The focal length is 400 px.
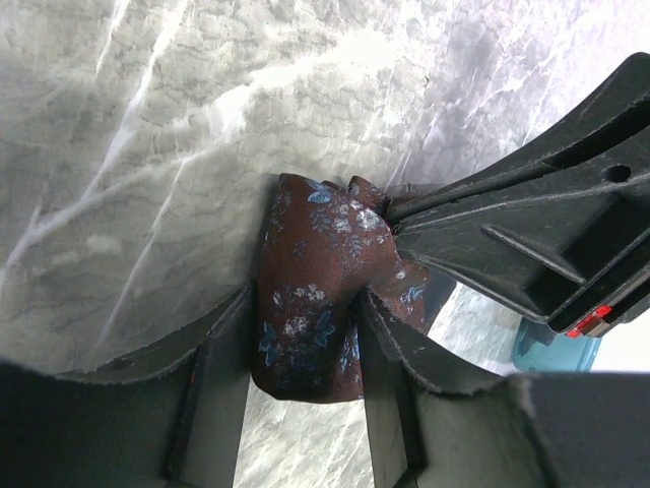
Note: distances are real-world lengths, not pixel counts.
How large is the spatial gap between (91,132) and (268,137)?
5.8cm

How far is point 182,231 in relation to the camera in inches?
4.93

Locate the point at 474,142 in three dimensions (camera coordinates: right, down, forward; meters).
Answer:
(0.103, -0.071, 0.270)

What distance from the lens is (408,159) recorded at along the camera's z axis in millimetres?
213

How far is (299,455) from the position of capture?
8.44 inches

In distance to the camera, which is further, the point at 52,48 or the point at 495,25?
the point at 495,25

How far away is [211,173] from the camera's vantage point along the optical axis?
12.7 cm

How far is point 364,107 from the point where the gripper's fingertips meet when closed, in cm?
8.6

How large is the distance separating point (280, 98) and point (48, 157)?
0.246 feet

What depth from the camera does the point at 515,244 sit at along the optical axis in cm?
15.0

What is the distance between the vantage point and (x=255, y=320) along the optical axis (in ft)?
0.45

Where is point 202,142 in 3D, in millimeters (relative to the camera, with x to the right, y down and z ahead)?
(-37, -32, 122)

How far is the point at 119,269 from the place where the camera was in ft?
0.37

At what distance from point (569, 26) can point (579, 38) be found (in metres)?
0.05

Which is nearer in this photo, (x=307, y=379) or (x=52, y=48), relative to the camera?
(x=52, y=48)

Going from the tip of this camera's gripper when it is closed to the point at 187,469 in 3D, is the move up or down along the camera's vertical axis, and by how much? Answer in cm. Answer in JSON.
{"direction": "down", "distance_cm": 2.4}

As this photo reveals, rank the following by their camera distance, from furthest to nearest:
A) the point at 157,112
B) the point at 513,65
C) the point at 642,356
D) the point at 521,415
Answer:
the point at 642,356 → the point at 513,65 → the point at 157,112 → the point at 521,415

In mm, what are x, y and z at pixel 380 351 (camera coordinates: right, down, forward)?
(13, 24, 90)

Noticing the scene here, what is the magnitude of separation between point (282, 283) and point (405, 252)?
4.8 cm

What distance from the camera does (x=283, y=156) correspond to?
0.486 feet

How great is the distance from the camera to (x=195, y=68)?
11.4 centimetres

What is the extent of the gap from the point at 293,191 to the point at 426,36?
12.2 centimetres

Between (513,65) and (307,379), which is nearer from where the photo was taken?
(307,379)

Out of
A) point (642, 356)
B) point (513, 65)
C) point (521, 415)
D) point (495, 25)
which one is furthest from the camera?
point (642, 356)

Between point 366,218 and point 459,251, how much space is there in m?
0.05

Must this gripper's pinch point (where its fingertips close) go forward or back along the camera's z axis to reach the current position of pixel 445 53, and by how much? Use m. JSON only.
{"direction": "forward", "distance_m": 0.063}

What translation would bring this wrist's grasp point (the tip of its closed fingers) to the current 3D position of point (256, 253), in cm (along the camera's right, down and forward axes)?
(-2.0, -1.5, 0.2)
